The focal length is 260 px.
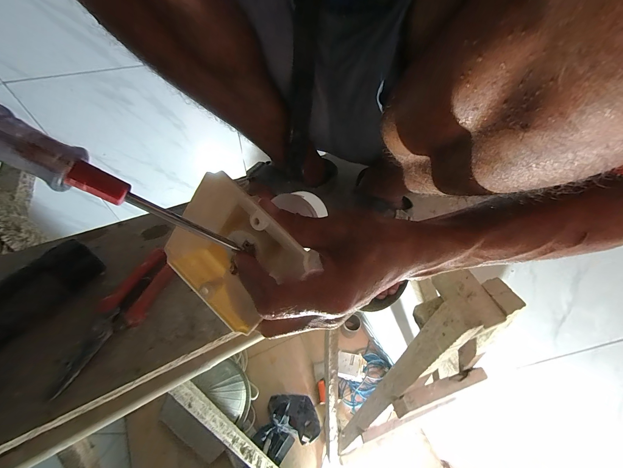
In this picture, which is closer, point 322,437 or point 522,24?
point 522,24

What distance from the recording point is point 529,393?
79.8 cm

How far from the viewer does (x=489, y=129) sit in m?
0.127

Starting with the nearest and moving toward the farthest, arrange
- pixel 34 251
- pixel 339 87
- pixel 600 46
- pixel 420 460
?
pixel 600 46, pixel 339 87, pixel 34 251, pixel 420 460

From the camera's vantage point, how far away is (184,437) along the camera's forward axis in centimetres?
137.6

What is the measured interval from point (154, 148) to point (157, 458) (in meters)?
1.607

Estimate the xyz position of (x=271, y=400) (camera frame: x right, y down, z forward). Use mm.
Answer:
(-216, 898, 1412)

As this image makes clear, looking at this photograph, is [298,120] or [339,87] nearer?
[339,87]

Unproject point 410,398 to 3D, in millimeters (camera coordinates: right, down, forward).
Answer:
(226, 376, 601)

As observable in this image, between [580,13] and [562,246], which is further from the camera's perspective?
[562,246]

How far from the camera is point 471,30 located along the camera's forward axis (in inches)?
4.54

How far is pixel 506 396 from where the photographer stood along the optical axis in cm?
87.6

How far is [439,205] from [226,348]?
0.406m

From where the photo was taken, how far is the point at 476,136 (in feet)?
0.455

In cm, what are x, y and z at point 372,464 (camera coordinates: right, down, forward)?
(31.8, 120.1, 136.5)

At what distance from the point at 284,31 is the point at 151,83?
0.647m

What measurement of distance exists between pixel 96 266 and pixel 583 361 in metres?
0.934

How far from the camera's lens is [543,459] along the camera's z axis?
0.798 meters

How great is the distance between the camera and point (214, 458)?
1.357m

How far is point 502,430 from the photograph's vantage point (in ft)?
2.969

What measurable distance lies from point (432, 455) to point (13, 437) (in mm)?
1773

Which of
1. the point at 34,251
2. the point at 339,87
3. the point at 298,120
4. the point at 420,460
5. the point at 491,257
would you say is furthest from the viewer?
the point at 420,460

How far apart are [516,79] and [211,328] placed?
32.6 centimetres
